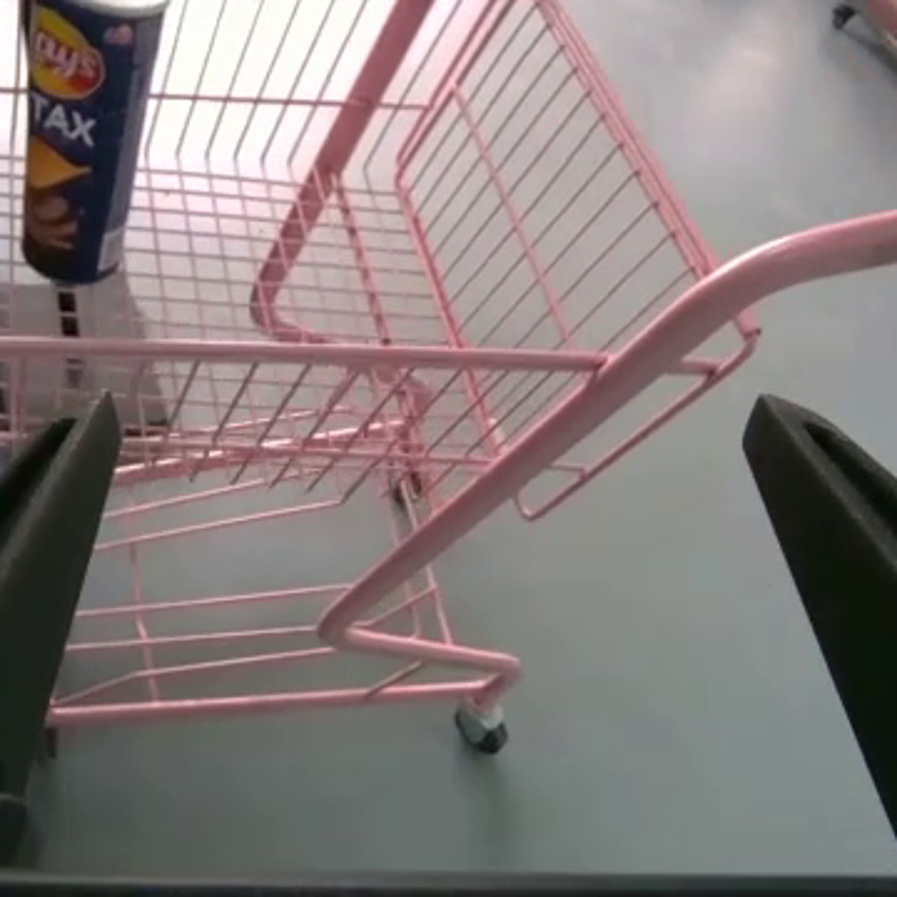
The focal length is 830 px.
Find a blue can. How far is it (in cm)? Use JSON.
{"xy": [88, 36], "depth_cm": 42.2}
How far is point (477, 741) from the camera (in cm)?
107.9
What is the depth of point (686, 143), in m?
2.113
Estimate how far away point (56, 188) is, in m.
0.501
